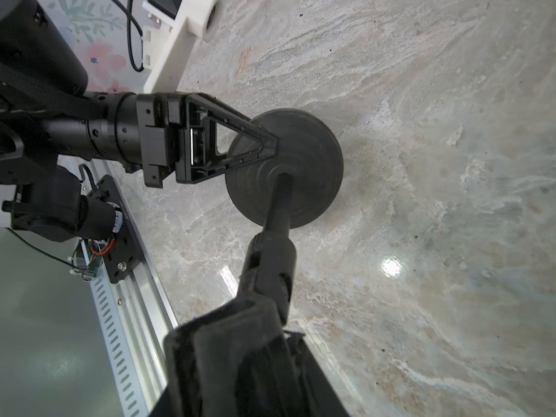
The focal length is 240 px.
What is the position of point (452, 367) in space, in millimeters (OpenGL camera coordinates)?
(148, -127, -225)

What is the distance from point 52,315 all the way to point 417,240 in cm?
56.1

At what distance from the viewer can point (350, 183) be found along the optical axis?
0.960ft

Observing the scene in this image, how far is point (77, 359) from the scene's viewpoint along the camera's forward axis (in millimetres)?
340

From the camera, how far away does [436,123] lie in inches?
11.13

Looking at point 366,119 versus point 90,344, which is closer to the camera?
point 366,119

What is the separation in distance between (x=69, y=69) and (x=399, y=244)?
314mm

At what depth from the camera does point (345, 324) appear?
0.840 ft

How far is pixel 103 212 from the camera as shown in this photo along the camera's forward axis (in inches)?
14.04

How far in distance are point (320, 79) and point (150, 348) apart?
16.37 inches

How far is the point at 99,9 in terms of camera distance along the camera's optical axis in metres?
0.423

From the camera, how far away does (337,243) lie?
0.279 metres

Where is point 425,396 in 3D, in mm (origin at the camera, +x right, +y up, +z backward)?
(126, -152, -225)

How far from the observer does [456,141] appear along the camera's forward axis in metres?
0.272

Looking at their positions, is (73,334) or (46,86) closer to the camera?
(46,86)

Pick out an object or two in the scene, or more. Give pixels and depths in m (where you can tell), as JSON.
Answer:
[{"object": "disc", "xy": [310, 158], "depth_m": 0.217}, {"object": "thin rod", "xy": [275, 206]}]

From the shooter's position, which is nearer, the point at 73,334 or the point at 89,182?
the point at 73,334

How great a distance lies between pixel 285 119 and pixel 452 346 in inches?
9.25
